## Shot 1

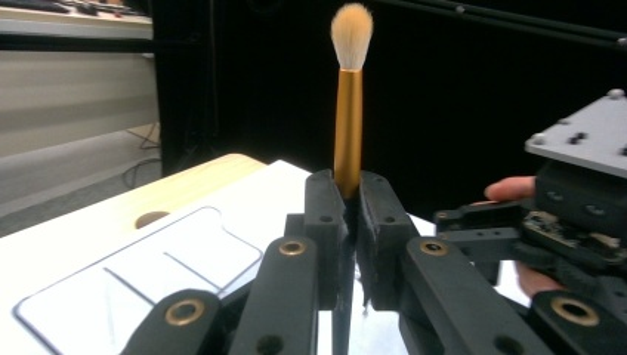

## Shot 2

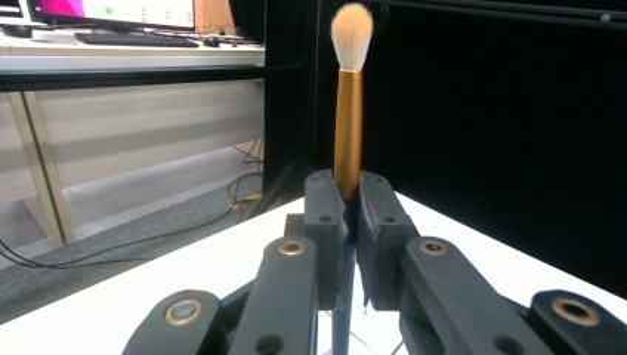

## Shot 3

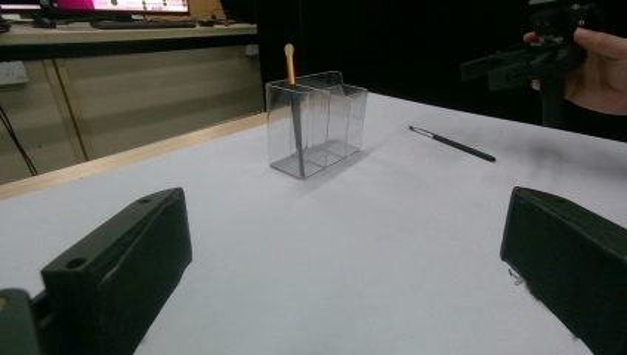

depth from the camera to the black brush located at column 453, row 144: 18.8 inches
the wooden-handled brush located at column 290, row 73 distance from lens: 14.8 inches
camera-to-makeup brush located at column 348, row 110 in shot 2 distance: 3.6 inches
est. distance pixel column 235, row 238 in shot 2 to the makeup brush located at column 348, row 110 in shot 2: 14.9 inches
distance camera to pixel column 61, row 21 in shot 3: 53.7 inches
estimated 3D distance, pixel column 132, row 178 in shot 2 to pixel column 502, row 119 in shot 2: 65.5 inches
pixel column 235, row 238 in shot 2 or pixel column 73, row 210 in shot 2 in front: pixel column 235, row 238 in shot 2
